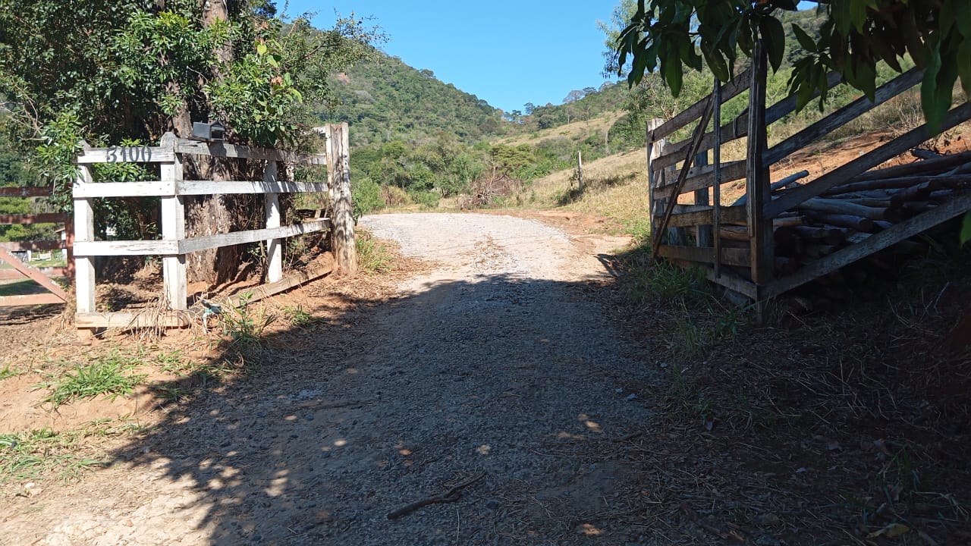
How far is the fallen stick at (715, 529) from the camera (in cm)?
297.9
